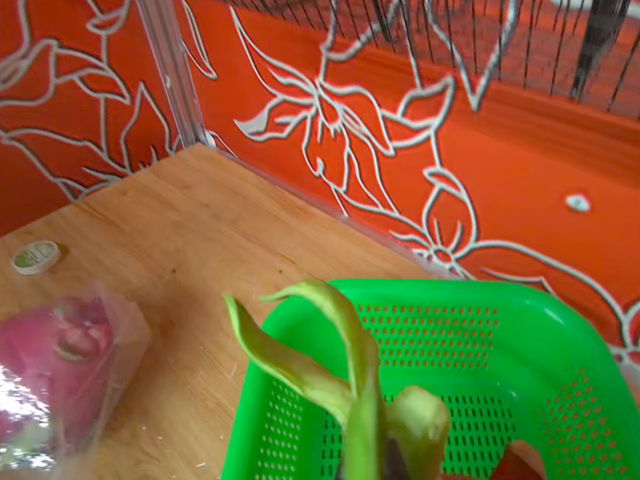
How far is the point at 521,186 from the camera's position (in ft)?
1.217

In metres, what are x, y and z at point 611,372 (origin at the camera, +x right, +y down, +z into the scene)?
(0.215, 0.091, 0.252)

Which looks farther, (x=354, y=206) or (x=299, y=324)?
(x=354, y=206)

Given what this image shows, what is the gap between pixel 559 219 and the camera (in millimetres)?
358

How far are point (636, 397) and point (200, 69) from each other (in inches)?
28.09

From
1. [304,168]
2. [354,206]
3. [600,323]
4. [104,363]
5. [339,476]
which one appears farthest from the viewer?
[304,168]

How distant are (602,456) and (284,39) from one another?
20.31 inches

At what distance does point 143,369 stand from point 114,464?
0.270 ft

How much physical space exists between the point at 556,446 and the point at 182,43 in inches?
27.87

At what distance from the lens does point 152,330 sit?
0.435 metres

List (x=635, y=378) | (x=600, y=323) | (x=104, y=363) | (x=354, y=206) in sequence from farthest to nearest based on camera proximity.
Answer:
(x=354, y=206)
(x=600, y=323)
(x=635, y=378)
(x=104, y=363)

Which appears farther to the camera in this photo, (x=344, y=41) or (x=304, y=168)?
(x=304, y=168)

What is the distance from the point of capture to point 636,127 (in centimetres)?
28.0

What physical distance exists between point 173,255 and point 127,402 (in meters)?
0.184

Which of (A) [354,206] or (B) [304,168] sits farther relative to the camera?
(B) [304,168]

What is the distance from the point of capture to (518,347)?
0.328 m

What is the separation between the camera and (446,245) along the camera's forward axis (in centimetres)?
47.1

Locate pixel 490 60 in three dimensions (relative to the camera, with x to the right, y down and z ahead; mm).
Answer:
(157, -153, 332)

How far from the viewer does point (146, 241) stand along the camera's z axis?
21.12 inches

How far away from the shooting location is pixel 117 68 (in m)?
0.628

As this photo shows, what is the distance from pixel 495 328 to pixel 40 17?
0.650 metres

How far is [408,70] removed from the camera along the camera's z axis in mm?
395

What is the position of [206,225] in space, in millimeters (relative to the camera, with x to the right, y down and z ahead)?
(-151, -18, 554)
